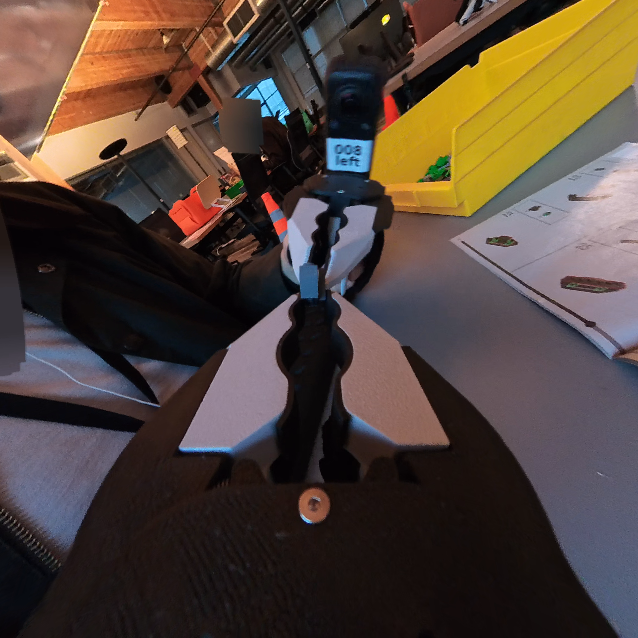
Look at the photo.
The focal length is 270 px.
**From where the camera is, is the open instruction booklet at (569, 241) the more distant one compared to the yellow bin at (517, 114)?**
No.

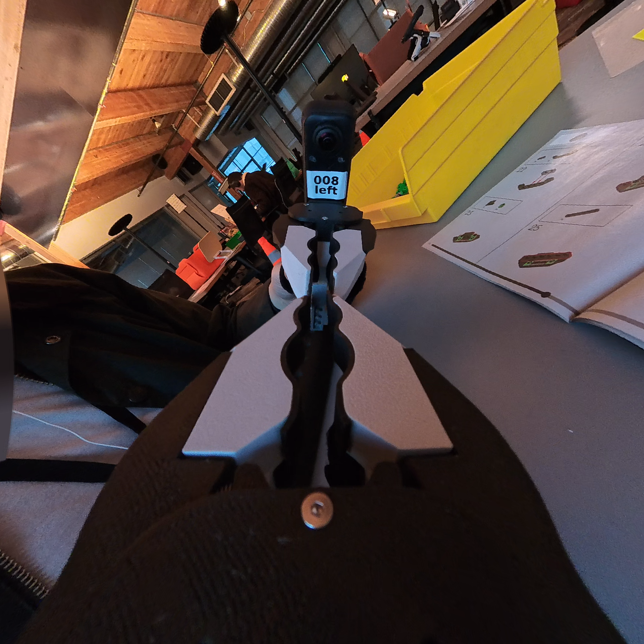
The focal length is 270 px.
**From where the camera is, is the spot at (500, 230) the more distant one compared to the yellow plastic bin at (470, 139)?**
No.

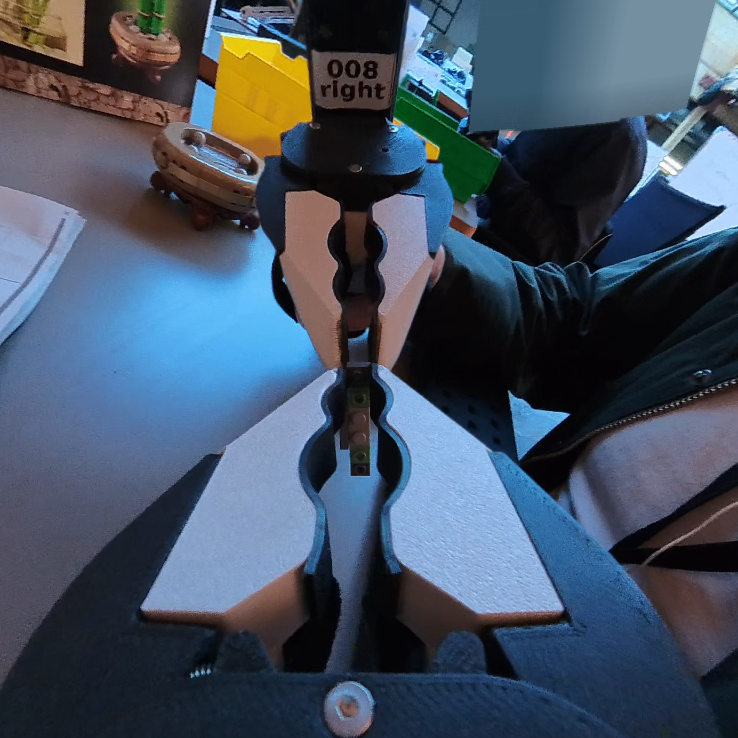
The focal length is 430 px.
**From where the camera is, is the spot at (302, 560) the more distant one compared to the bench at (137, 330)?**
No.

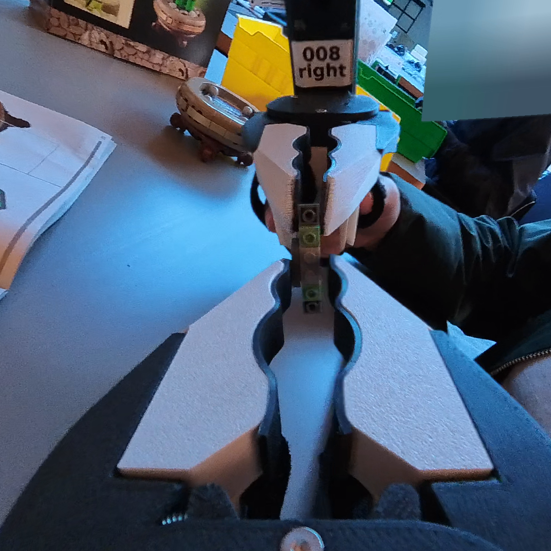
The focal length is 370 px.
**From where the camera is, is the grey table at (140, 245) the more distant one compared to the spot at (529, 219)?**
No.

